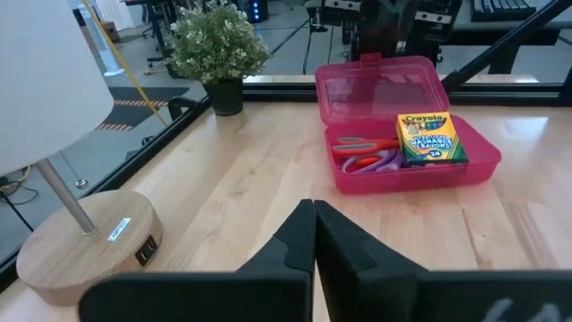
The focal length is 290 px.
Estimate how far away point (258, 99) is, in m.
0.68
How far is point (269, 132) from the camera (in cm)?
55.2
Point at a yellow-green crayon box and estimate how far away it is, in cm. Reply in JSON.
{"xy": [430, 143], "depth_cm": 38.5}
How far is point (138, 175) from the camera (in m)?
0.48
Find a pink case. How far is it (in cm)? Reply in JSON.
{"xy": [370, 89], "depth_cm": 52.1}
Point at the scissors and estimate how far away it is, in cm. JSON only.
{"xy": [352, 147], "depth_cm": 42.3}
